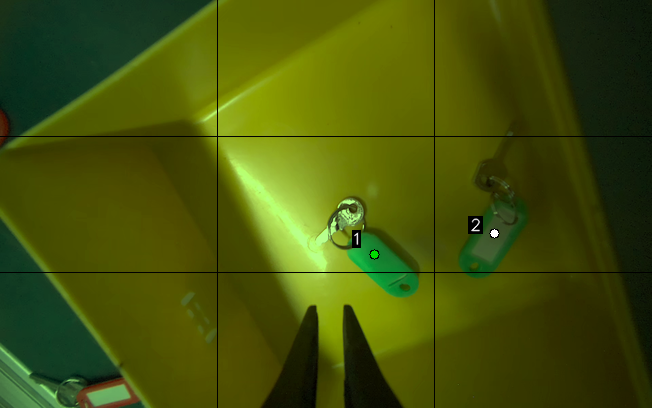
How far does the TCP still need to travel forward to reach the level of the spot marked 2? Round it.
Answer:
0.04 meters
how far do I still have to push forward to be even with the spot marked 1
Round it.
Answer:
0.04 meters
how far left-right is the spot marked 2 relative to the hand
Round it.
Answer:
Right by 0.09 meters
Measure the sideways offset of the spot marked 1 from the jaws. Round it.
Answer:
Right by 0.03 meters
